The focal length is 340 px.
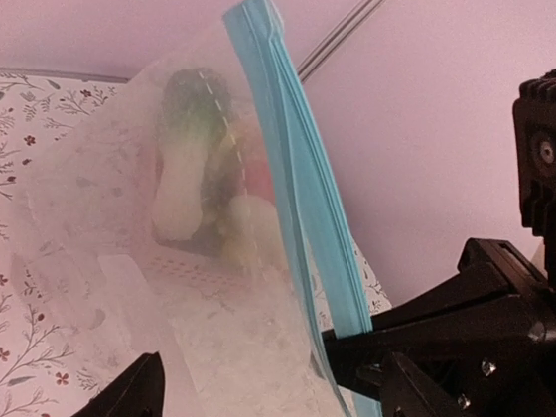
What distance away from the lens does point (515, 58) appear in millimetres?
531

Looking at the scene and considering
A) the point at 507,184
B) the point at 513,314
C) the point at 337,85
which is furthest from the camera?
the point at 337,85

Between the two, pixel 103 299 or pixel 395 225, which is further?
pixel 395 225

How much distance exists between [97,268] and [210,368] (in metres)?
0.174

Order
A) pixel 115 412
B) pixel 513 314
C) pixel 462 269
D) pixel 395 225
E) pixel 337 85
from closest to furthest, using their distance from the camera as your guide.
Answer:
pixel 115 412, pixel 513 314, pixel 462 269, pixel 395 225, pixel 337 85

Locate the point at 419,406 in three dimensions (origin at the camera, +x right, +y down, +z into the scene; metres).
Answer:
(0.035, 0.049, 0.069)

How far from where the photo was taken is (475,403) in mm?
101

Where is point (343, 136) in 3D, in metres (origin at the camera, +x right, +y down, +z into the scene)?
(0.161, -0.177, 0.814)

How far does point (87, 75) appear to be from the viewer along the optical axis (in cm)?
50.0

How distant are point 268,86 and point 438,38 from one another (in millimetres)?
733

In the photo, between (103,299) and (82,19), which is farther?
(82,19)

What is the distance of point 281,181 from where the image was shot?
0.098m

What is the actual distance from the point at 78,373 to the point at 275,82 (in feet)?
1.065

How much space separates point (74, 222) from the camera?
349 millimetres

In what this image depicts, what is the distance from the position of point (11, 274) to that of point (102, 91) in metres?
0.346

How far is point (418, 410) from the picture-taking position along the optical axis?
0.228ft

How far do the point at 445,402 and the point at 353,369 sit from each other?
4.9 centimetres

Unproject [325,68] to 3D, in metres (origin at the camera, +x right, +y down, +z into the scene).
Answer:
(0.123, -0.363, 0.820)

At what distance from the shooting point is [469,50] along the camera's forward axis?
59.2 centimetres

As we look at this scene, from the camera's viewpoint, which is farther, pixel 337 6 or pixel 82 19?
pixel 337 6

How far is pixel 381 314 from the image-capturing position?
117 mm

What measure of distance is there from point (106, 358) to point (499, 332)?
13.28 inches

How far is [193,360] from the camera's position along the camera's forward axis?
355mm
